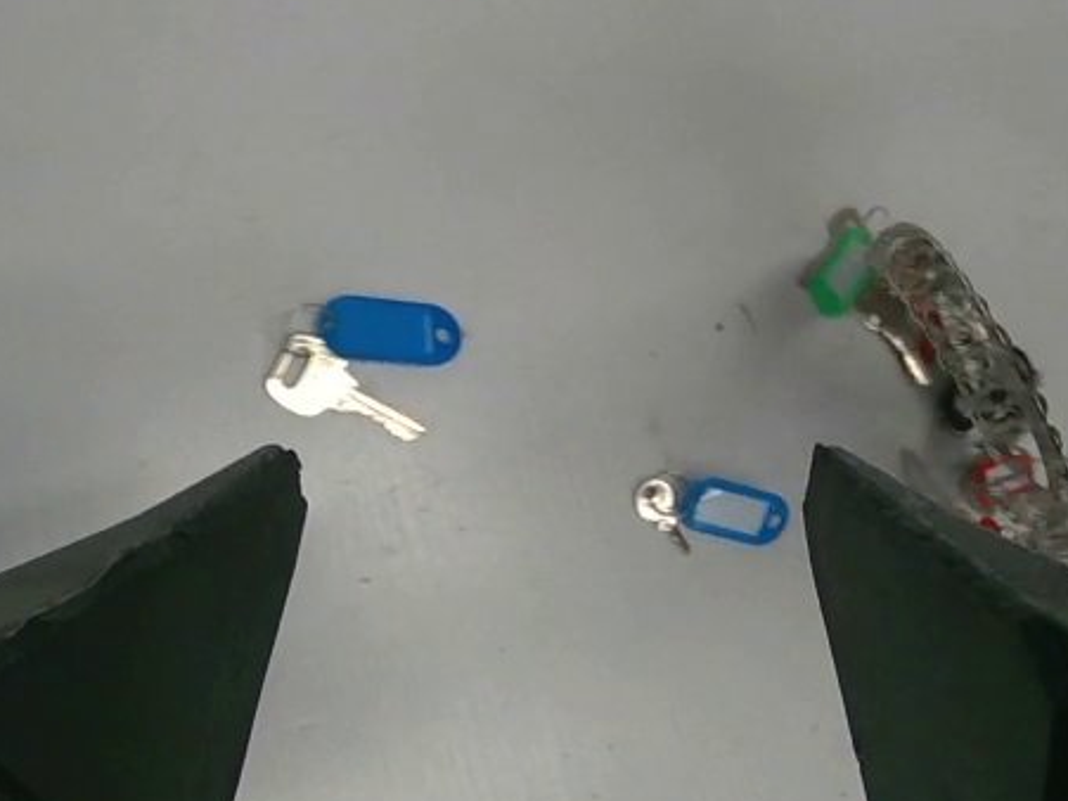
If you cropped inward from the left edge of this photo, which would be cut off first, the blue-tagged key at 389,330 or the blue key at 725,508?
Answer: the blue-tagged key
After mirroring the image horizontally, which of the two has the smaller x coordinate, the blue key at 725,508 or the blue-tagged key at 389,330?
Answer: the blue key
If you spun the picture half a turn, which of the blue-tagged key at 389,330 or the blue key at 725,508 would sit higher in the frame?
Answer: the blue key
